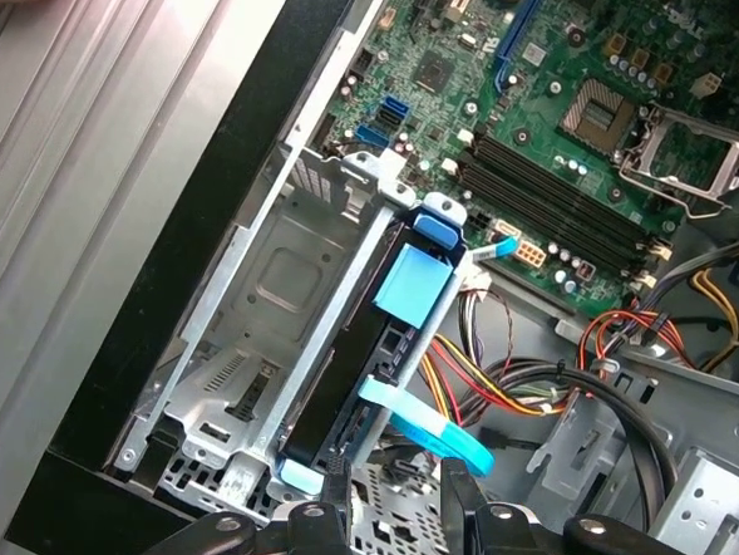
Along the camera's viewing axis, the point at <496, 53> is 0.326m out.
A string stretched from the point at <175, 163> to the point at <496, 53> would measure 0.226m.
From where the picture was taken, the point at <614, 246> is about 0.330m away.
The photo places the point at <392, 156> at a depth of 0.267m.
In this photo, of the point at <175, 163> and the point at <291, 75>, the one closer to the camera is the point at <291, 75>.
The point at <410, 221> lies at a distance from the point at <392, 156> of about 0.088m.
